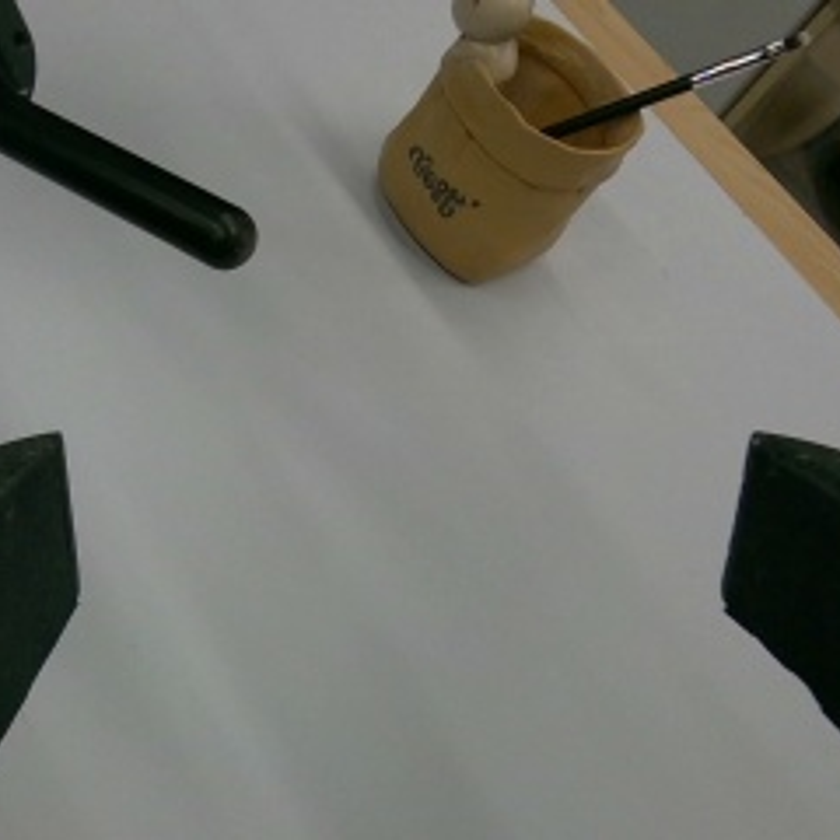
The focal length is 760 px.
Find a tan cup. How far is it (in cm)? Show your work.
Position in the image: (491, 173)
Edges: (421, 243), (586, 49)
Apparent span = sqrt((586 - 421)^2 + (243 - 49)^2) = 255 px
Physical span: about 9.9 cm
Depth = focal length * physical span / apparent span = 760 * 9.9 / 255 = 29.5 cm
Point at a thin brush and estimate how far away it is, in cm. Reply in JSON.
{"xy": [677, 82], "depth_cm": 27.6}
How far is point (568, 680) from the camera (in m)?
0.249
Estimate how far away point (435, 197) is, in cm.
30.0
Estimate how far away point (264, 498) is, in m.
0.247
